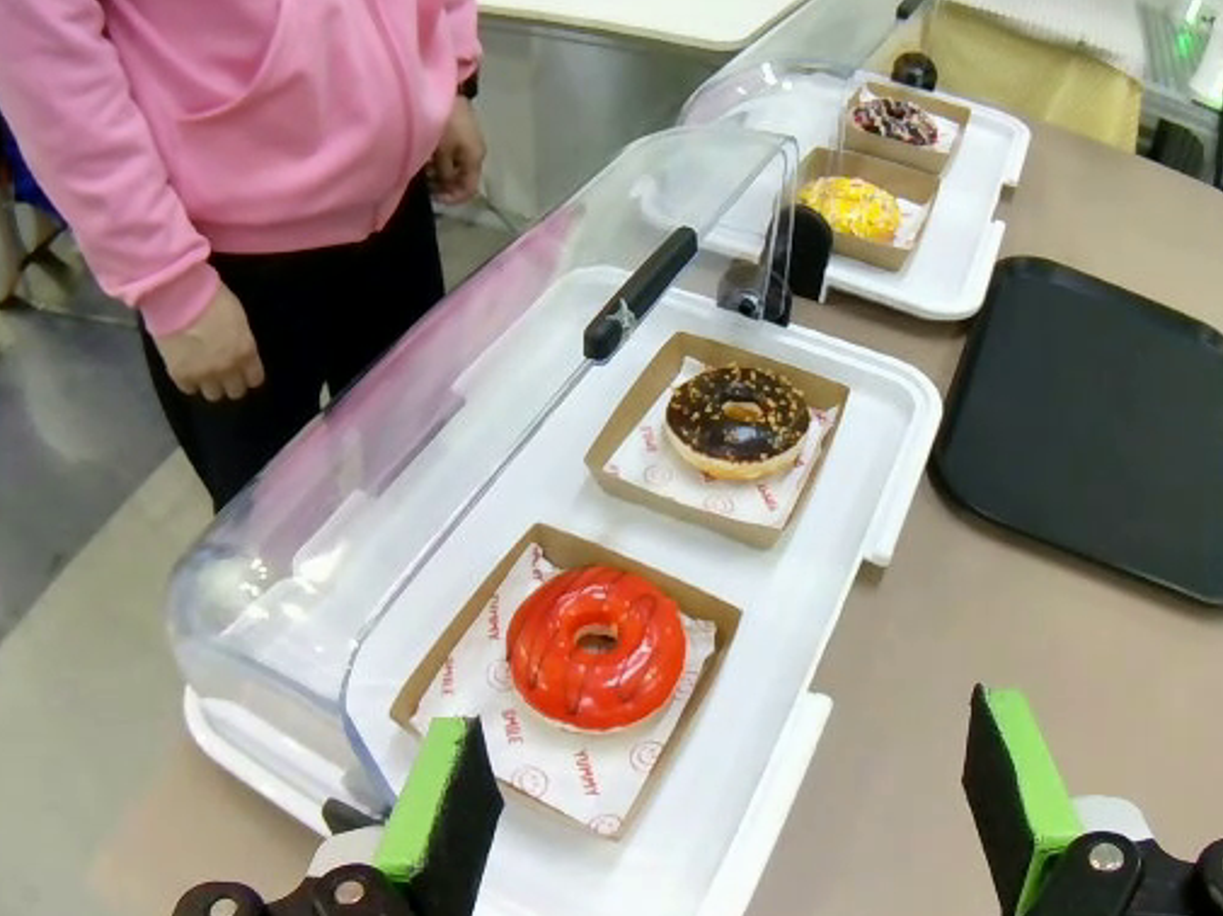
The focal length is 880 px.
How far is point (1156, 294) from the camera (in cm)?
75.7
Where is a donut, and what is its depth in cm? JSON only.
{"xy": [594, 640], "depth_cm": 45.5}
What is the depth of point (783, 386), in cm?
59.6
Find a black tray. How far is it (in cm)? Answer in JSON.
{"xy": [1100, 432], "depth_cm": 61.7}
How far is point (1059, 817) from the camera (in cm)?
10.0
